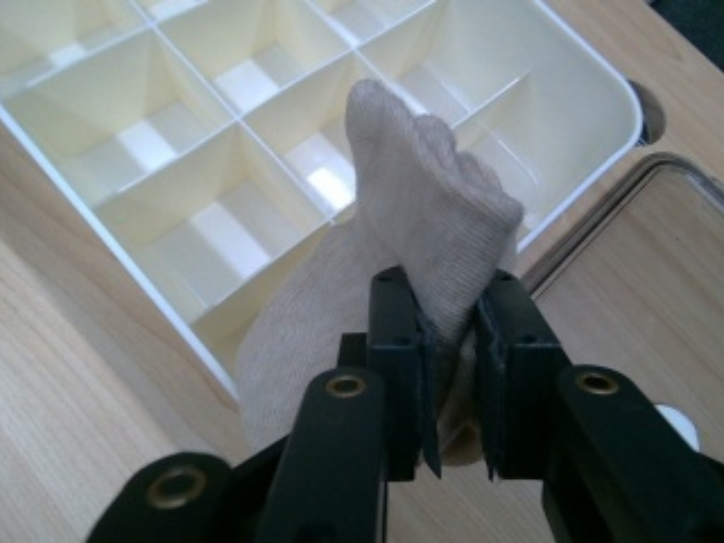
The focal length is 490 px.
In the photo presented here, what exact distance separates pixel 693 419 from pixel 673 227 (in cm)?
10.6

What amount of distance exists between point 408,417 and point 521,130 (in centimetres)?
22.5

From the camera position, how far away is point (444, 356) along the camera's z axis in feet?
0.297

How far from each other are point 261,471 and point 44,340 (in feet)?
0.641

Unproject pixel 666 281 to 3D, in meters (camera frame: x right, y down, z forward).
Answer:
(0.167, 0.006, 0.257)

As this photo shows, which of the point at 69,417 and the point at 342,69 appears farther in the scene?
the point at 342,69

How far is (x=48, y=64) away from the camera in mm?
256

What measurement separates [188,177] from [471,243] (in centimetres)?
16.2

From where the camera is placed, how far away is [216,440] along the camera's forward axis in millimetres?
211

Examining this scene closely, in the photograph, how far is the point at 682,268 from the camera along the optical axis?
26.1cm

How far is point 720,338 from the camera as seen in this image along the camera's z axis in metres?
0.250

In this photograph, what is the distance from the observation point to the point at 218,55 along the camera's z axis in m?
0.255

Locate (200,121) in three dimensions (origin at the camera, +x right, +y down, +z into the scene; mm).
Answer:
(-80, -75, 252)

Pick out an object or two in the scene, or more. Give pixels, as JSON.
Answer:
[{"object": "beige sock", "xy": [406, 259]}]

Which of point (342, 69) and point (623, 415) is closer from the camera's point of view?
point (623, 415)

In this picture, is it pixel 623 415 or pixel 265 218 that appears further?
pixel 265 218

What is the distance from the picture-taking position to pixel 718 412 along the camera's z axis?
23.7cm

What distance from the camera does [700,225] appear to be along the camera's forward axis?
27.1cm
